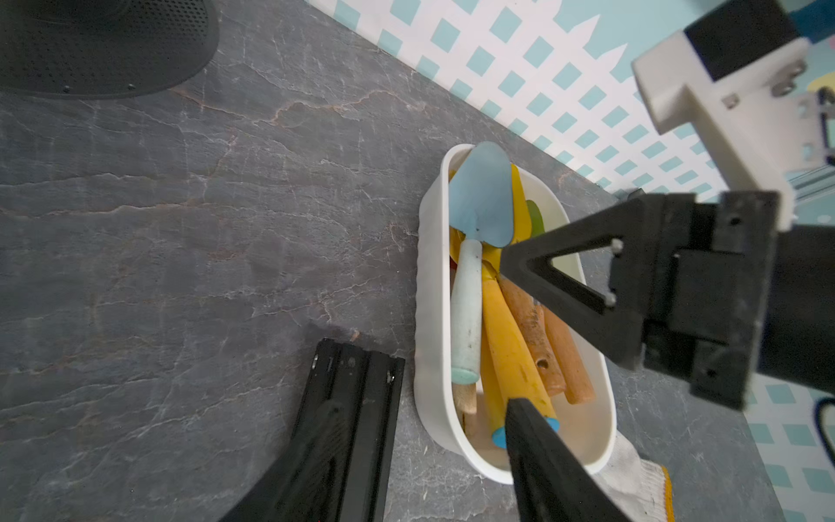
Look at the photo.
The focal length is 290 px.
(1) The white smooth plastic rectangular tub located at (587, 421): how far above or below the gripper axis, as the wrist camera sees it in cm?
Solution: Moving 12.8 cm down aligns it.
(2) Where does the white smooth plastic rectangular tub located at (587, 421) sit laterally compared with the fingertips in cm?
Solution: 13.1 cm right.
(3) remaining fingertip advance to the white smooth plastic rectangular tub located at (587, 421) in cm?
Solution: It's 8.7 cm.
